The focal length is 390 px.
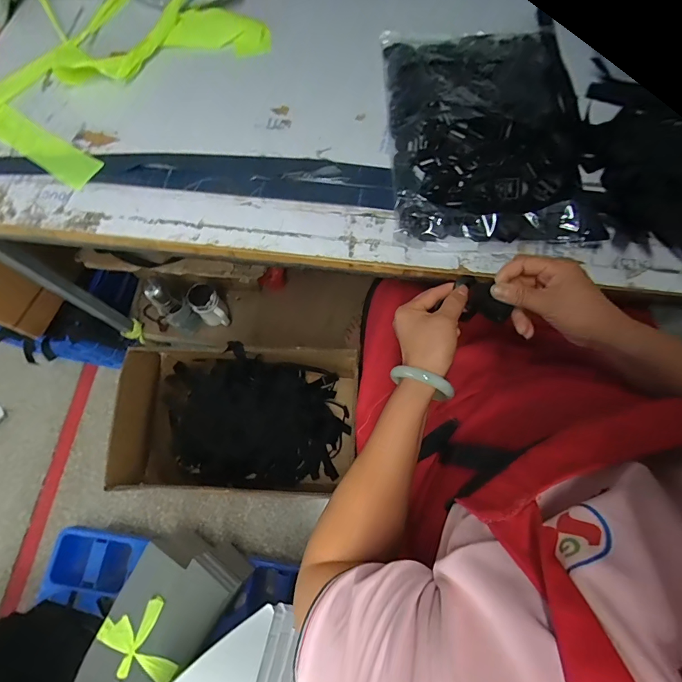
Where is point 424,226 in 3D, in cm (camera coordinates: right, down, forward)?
(11.6, -15.9, 53.7)

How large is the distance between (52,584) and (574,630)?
4.041 ft

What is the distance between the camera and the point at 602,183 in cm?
57.9

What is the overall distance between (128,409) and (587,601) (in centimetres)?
89.7

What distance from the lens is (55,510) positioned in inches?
43.39

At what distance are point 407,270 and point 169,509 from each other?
3.303ft

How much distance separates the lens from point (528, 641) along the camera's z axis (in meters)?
0.161

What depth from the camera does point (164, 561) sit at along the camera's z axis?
2.557 feet

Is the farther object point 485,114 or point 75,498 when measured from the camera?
point 75,498

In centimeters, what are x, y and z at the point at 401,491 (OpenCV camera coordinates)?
(5.7, 14.2, 36.5)

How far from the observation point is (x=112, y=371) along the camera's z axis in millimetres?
1220

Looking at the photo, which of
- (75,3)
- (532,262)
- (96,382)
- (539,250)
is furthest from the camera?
(96,382)

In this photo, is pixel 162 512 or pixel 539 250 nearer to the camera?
pixel 539 250

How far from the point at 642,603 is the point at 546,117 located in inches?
24.91

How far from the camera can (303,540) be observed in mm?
1089

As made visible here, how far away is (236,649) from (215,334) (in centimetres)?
75.9

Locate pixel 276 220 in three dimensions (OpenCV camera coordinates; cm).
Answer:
(-9.5, -17.6, 56.4)

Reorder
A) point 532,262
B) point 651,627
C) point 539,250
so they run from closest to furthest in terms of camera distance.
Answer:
1. point 651,627
2. point 532,262
3. point 539,250

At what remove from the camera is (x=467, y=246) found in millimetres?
540

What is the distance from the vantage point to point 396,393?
1.313 feet

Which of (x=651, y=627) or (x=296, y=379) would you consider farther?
(x=296, y=379)

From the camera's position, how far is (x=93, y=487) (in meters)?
1.131

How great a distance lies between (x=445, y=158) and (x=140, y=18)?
588mm
